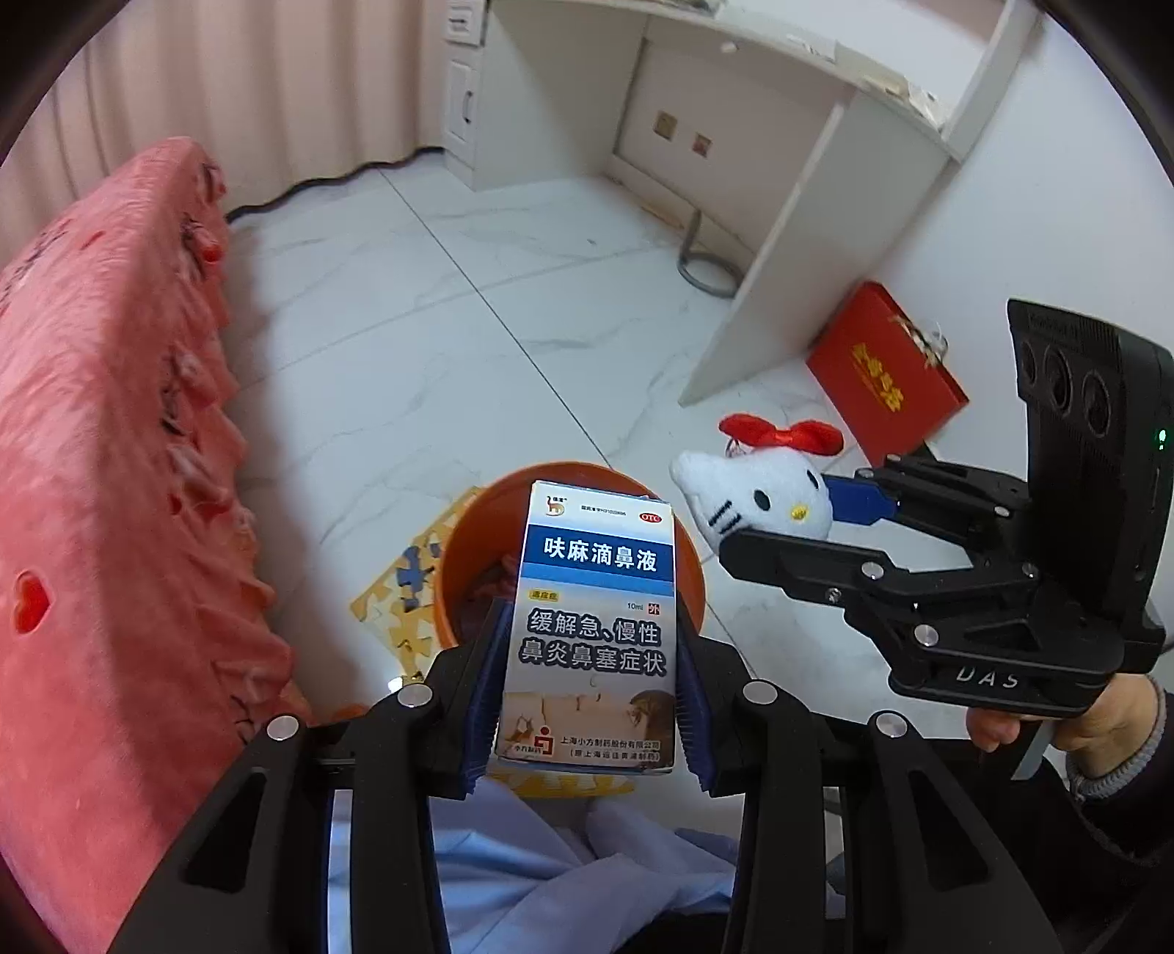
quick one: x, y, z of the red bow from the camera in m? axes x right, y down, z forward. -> (0.096, -0.027, 0.162)
